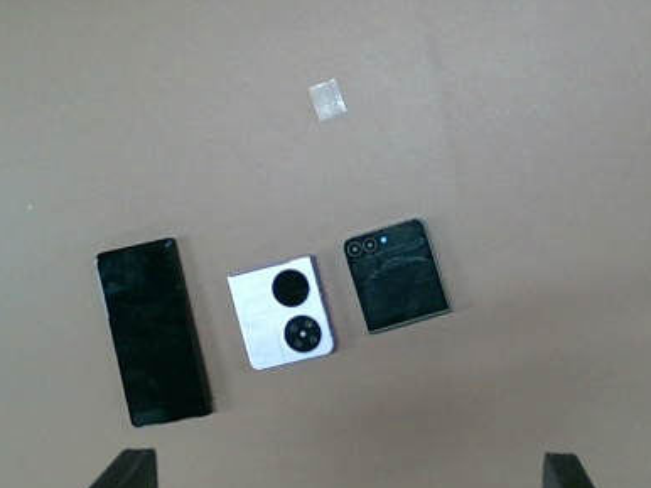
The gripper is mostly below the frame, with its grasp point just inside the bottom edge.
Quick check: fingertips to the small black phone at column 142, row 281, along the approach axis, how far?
Around 15.5 inches.
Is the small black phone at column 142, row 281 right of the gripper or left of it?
Left.
